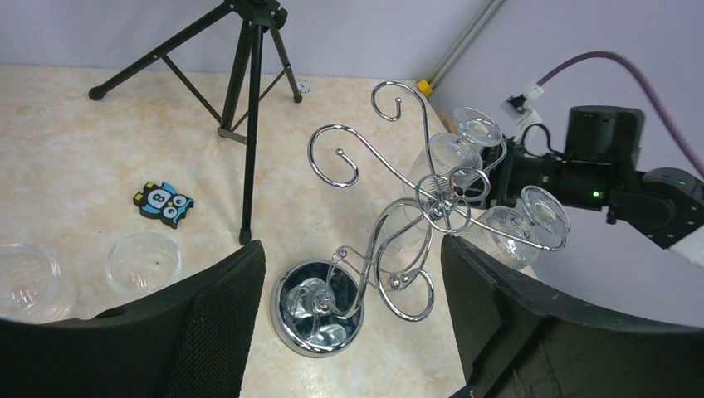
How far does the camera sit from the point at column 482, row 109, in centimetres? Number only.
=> 93.9
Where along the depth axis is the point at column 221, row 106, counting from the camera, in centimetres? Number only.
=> 66.9
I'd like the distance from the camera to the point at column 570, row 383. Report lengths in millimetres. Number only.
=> 62
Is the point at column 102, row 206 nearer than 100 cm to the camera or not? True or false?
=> True
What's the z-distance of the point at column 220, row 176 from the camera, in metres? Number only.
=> 0.592
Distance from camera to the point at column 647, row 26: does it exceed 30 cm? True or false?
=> True
